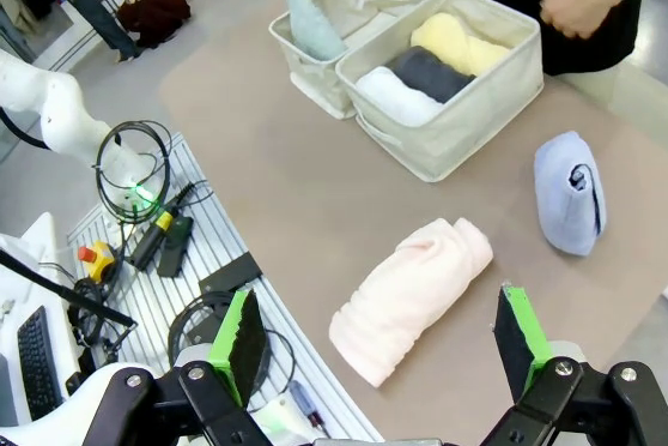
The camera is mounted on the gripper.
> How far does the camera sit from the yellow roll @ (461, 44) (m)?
about 0.702m
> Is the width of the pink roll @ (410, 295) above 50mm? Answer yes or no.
yes
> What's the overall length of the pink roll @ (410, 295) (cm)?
about 23.6cm
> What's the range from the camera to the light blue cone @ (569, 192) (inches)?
about 16.2in
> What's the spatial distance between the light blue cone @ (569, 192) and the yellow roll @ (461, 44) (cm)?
about 37.6cm
